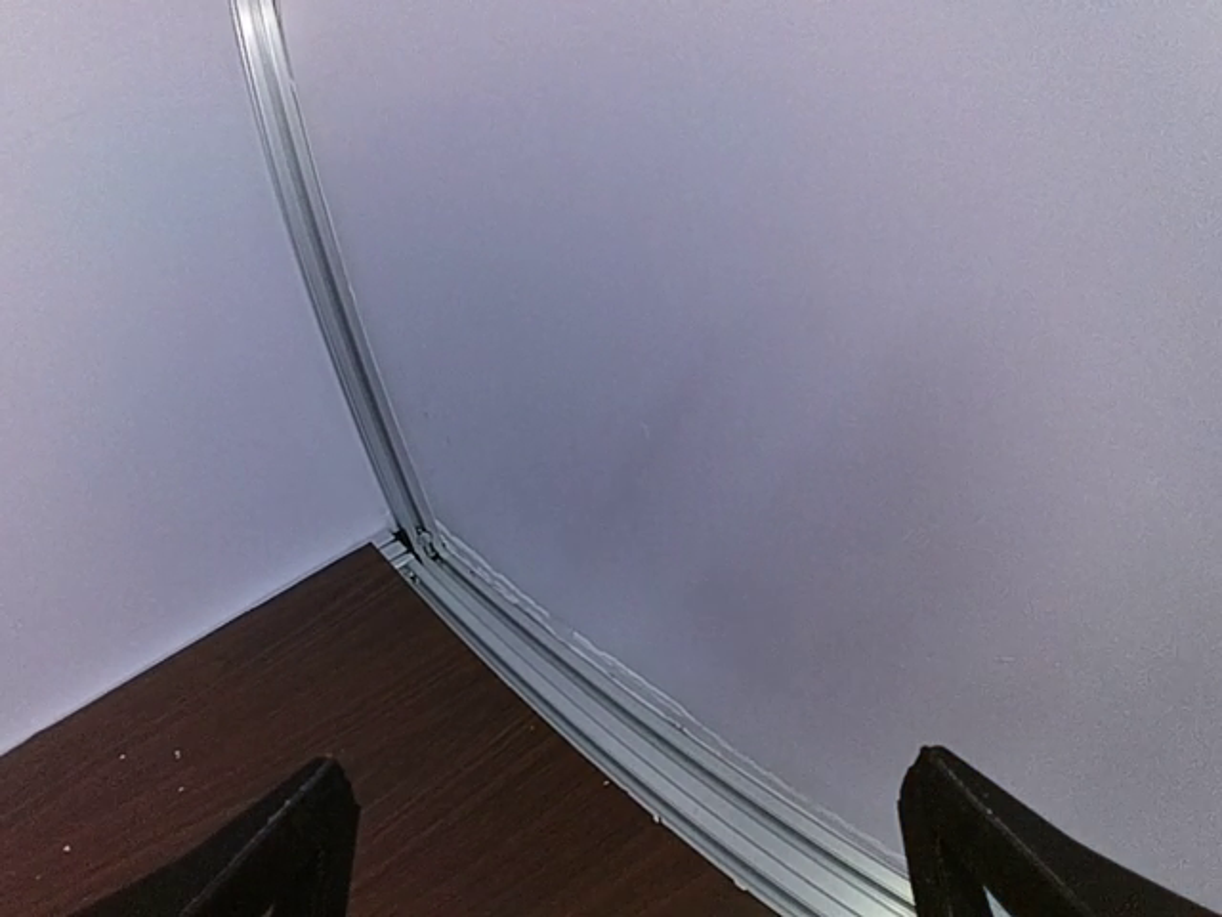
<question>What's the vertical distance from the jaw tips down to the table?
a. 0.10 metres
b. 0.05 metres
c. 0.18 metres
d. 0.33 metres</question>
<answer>c.</answer>
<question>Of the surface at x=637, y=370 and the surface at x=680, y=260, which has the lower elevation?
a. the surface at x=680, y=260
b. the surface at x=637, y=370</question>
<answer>b.</answer>
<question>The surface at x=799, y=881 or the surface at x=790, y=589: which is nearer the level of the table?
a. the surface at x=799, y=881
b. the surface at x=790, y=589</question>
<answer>a.</answer>
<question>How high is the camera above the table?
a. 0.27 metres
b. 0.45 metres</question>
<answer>a.</answer>
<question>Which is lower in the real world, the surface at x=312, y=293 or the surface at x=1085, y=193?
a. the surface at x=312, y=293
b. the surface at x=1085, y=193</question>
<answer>a.</answer>
